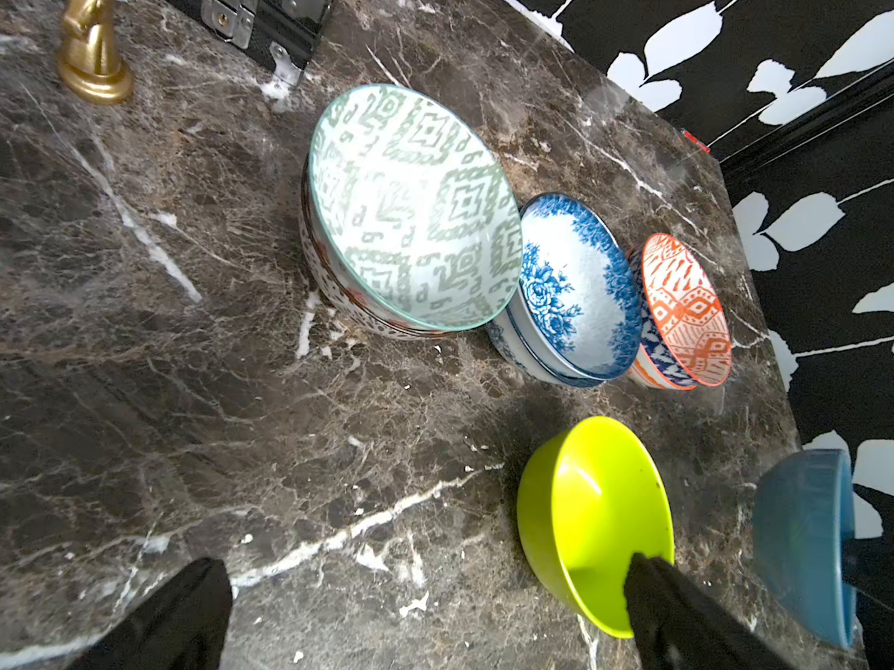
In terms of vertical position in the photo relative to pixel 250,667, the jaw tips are further up.
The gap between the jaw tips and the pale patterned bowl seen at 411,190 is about 19.8 cm.
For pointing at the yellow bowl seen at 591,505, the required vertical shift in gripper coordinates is down.
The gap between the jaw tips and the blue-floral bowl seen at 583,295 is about 25.4 cm.
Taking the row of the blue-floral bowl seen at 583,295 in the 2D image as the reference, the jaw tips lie below it.
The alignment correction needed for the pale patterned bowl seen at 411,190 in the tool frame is 0.9 cm left and 5.3 cm up.
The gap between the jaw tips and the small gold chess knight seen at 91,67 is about 24.0 cm.
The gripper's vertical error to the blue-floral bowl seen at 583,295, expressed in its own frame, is 2.1 cm down.
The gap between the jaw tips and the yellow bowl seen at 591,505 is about 22.9 cm.
